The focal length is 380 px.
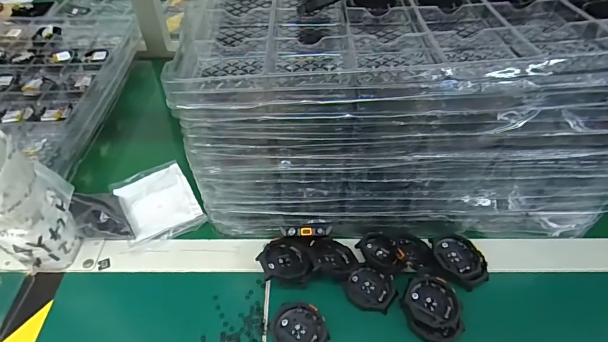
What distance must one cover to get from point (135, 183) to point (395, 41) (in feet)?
1.179

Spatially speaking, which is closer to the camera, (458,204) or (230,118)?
(230,118)

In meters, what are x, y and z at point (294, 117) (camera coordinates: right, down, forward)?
(-0.008, -0.046, 0.320)

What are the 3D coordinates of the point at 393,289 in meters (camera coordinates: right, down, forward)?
(0.090, 0.120, 0.379)

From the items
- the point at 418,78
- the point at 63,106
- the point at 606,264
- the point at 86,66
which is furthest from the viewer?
the point at 606,264

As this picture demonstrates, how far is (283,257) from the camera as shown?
385 mm

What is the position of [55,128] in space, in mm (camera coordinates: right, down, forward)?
(-331, -57, 499)

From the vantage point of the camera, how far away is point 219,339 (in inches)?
13.73

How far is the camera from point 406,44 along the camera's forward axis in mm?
345

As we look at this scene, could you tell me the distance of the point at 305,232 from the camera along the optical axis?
376 mm

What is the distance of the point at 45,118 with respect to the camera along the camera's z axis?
19.77 inches

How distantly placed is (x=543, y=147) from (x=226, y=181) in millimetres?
301

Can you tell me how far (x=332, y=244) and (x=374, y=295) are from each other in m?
0.067

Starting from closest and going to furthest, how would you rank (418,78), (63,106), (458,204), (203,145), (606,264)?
1. (418,78)
2. (203,145)
3. (458,204)
4. (63,106)
5. (606,264)

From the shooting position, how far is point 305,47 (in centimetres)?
34.9

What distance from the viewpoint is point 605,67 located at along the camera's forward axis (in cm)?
29.5

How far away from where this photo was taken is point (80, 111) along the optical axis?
0.517m

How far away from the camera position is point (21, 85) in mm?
562

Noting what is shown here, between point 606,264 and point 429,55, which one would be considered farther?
point 606,264

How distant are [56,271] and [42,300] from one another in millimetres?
31

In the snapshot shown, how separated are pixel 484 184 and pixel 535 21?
17.1 cm

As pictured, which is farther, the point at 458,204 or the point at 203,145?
the point at 458,204

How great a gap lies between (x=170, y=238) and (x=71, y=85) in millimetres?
324
